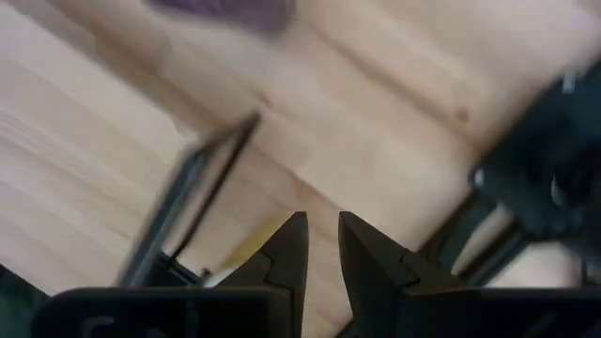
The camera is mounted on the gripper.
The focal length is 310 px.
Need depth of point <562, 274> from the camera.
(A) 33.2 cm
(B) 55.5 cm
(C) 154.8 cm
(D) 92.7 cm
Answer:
A
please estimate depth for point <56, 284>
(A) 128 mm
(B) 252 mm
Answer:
B
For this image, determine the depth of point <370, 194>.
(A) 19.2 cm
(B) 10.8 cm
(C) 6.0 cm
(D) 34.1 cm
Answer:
D
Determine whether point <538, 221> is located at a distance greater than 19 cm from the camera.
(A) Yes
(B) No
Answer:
A
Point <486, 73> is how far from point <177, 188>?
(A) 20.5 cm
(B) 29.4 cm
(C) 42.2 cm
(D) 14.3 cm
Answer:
B
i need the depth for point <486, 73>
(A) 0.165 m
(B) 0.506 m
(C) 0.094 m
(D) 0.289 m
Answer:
D
